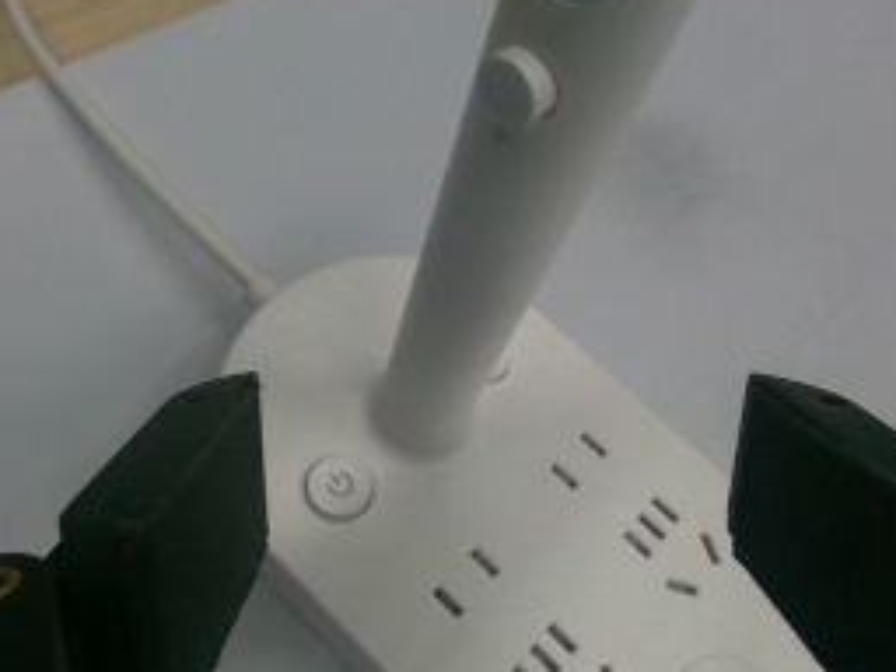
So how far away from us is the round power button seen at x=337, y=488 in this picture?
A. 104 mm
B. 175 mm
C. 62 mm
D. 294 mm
B. 175 mm
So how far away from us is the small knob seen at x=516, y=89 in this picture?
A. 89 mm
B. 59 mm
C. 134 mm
A. 89 mm
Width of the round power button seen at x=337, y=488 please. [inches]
0.6 in.
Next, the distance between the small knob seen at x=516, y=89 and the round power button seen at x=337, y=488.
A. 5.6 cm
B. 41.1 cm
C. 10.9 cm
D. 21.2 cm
C. 10.9 cm
